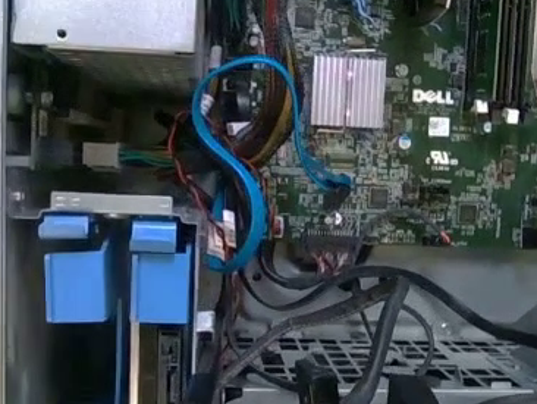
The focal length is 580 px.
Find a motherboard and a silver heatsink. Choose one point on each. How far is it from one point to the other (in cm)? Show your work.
Motherboard: at (486, 100), depth ≈ 33.2 cm
Silver heatsink: at (349, 81), depth ≈ 34.1 cm
Difference across the image ≈ 7.8 cm
Depth difference = 34.1 - 33.2 = 0.9 cm
Total distance = √(difference across the image² + depth difference²) = √(7.8² + 0.9²) = 7.9 cm
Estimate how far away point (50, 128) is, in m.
0.231
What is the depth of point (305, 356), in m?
0.332
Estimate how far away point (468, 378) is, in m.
0.303
